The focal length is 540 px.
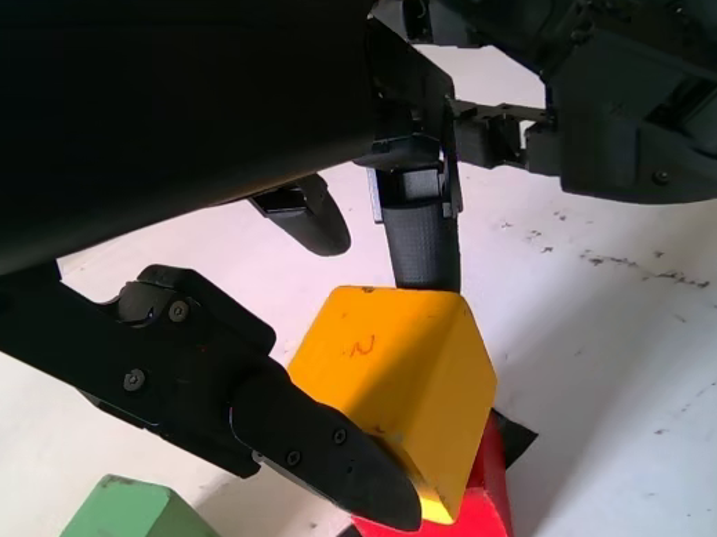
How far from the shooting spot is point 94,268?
1.449ft

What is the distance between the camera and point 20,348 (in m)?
0.070

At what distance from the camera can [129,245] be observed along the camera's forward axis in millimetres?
454

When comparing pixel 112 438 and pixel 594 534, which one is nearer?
pixel 594 534

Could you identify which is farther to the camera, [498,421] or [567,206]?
[567,206]

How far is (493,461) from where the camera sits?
180 mm

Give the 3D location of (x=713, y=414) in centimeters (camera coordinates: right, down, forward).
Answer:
(12.4, 5.1, 19.5)

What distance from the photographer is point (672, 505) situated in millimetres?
177

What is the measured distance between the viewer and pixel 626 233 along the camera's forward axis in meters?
0.277

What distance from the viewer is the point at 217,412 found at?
9.1 centimetres

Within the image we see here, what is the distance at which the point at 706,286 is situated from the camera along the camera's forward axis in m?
0.237

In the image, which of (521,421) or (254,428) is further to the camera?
(521,421)

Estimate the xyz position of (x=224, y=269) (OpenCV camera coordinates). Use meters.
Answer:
(-0.093, 0.001, 0.370)

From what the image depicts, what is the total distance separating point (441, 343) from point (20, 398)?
1.061 feet

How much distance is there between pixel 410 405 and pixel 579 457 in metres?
0.100

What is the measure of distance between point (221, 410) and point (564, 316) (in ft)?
0.644

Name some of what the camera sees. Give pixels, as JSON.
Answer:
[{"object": "yellow block", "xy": [399, 372]}, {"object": "red block", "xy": [452, 532]}]

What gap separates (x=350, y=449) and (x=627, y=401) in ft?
0.477
